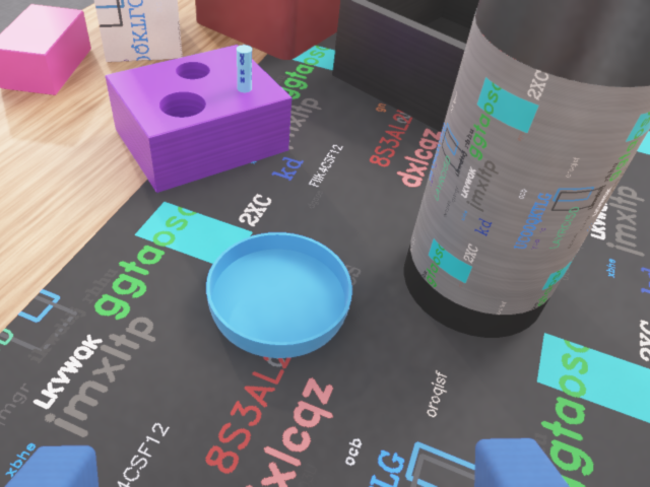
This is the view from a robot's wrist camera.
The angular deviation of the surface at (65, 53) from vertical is 0 degrees.
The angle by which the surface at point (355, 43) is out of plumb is 0 degrees.
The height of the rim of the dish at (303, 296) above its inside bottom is 0.8 cm.
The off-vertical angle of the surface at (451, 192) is 0 degrees.
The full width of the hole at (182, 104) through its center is 2.1 cm.
